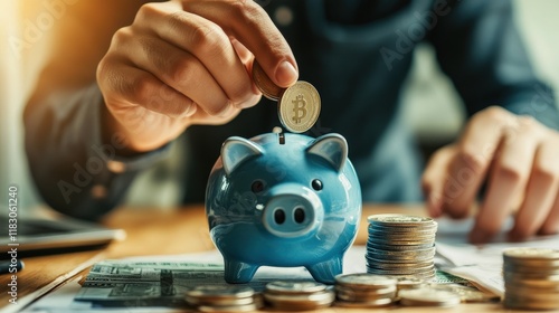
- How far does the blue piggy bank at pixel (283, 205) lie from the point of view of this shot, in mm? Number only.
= 563
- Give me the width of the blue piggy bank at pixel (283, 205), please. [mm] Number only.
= 88
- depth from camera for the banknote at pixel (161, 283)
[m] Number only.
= 0.597
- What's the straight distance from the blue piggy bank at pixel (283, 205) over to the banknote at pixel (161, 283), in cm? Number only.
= 9.1
